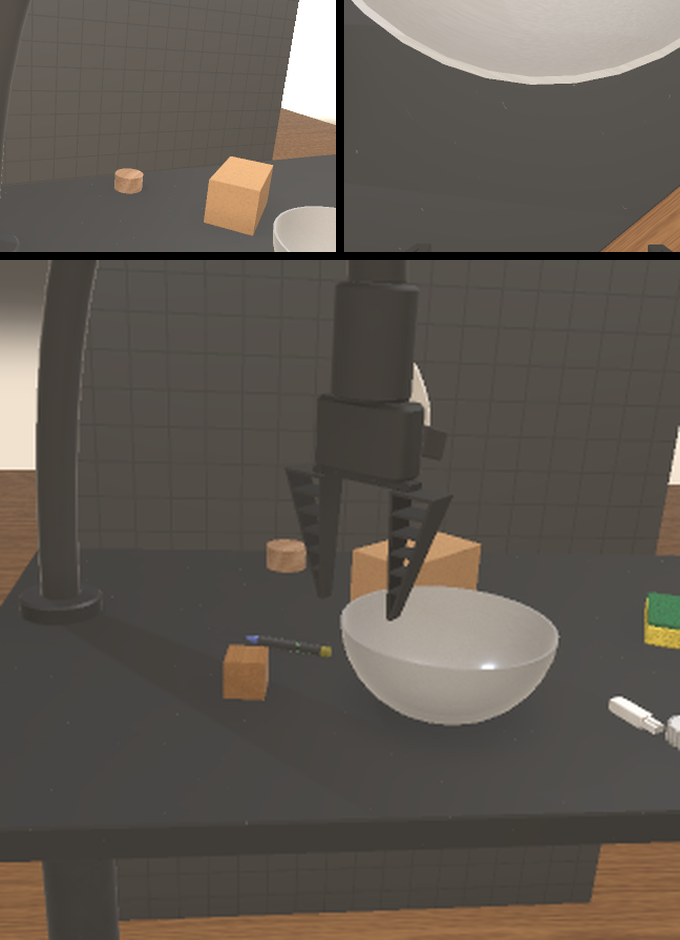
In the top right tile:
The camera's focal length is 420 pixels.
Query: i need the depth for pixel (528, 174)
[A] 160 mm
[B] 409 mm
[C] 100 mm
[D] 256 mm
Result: D
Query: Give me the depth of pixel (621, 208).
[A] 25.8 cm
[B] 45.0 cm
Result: A
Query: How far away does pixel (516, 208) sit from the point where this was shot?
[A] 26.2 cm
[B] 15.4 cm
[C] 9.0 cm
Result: A
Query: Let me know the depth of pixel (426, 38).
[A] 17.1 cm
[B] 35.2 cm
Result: A
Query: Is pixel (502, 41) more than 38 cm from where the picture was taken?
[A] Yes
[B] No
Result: B
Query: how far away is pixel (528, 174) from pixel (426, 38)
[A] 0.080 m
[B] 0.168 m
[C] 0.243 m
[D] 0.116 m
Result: D
